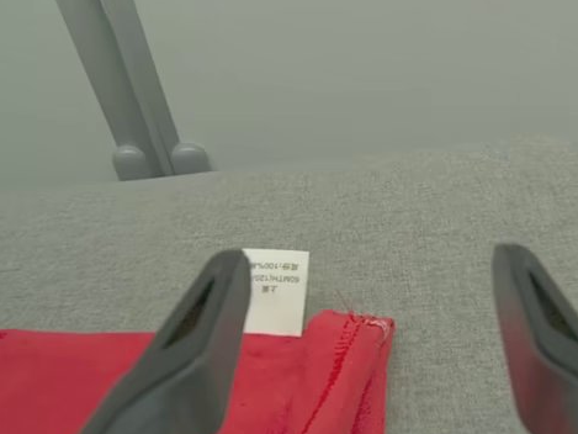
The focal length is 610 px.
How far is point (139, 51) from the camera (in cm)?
62.4
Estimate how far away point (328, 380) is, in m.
0.196
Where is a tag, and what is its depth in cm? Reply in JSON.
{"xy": [279, 268], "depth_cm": 23.2}
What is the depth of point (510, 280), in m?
0.099
